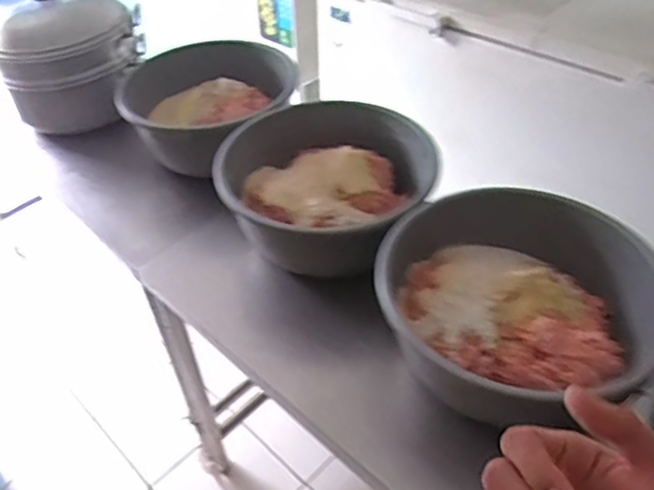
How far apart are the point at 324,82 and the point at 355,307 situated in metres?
1.455

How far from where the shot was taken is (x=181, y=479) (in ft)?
5.201

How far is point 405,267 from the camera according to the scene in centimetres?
96.6

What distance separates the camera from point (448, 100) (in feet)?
6.348

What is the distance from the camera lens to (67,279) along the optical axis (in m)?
2.192

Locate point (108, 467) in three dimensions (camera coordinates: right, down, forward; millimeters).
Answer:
(-620, 633, 1644)

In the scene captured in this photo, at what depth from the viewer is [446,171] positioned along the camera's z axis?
7.315 feet

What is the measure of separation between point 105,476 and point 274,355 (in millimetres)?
1021

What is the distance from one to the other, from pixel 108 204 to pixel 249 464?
0.846m

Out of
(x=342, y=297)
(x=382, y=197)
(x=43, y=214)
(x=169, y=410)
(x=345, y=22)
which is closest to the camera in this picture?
(x=342, y=297)

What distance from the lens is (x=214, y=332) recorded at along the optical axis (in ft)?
3.098

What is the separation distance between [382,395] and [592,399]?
559mm

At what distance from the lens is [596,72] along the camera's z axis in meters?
1.492

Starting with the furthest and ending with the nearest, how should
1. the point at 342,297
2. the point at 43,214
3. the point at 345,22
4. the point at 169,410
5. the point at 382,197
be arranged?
the point at 43,214, the point at 345,22, the point at 169,410, the point at 382,197, the point at 342,297

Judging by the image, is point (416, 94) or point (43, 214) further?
point (43, 214)

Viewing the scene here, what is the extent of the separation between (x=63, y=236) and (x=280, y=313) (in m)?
1.605

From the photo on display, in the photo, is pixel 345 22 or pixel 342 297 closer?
pixel 342 297

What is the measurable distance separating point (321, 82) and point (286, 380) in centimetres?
156.6

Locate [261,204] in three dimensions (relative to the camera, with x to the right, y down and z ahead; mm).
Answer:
(-111, -69, 985)

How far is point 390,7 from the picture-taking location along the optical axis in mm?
1760

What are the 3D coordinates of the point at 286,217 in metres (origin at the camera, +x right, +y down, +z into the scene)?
(-0.067, -0.046, 0.975)

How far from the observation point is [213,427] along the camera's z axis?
141.2 centimetres

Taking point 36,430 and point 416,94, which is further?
point 416,94
